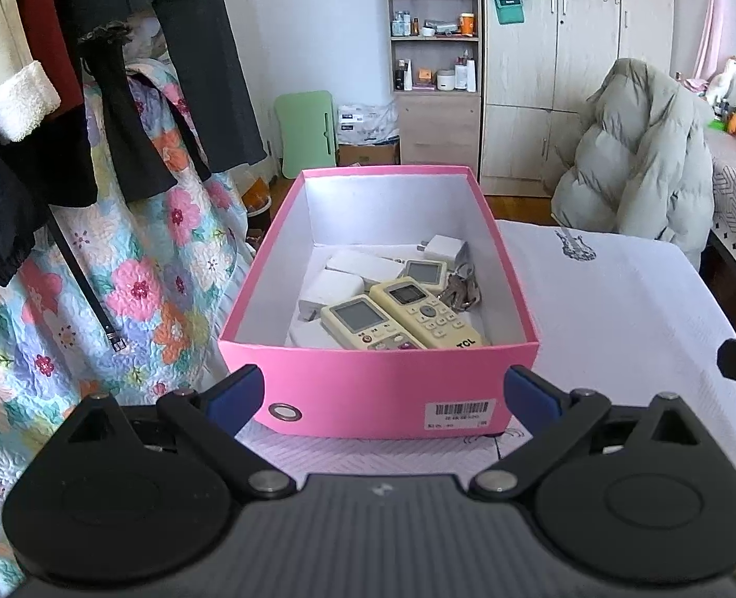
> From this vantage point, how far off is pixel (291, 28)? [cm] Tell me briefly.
Relative to the camera, pixel (291, 28) sits at a depth of 188.8 cm.
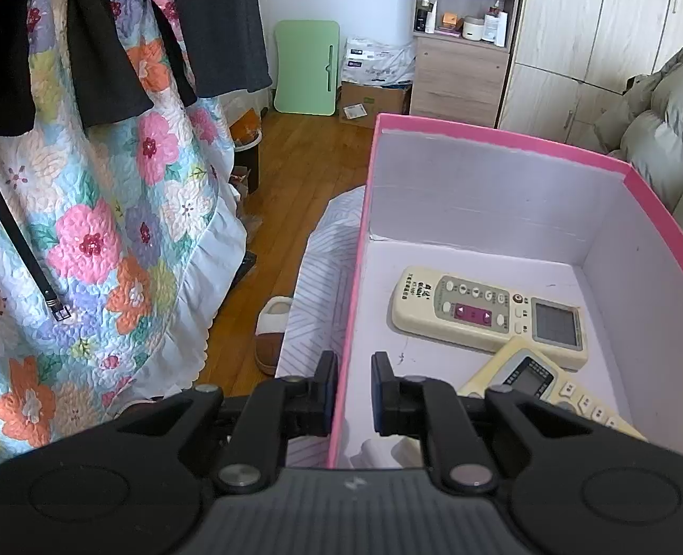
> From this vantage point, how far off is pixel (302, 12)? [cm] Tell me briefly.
Relative to the camera, pixel (302, 12) sits at a depth of 183.3 cm.
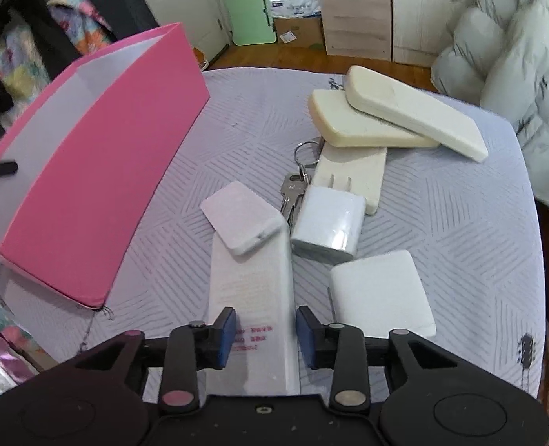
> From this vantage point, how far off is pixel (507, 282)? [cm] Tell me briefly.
Relative to the camera, pixel (507, 282) sits at a depth of 16.0 cm.
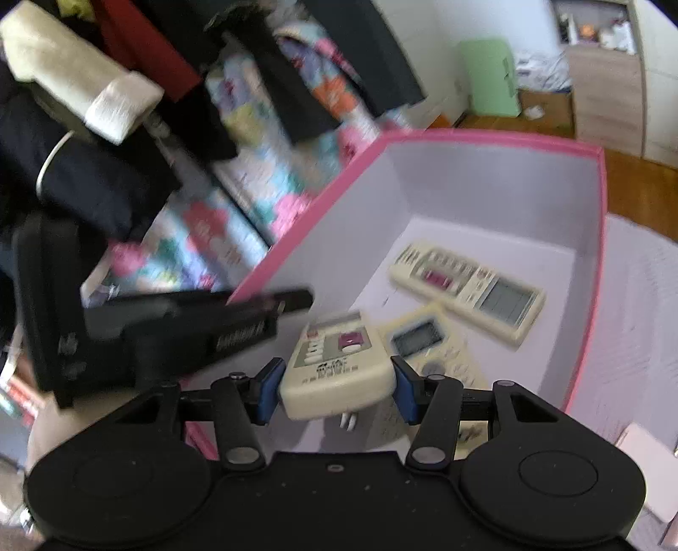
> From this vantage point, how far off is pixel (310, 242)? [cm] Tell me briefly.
Relative to the camera, pixel (310, 242) sits at a depth of 24.9 cm.
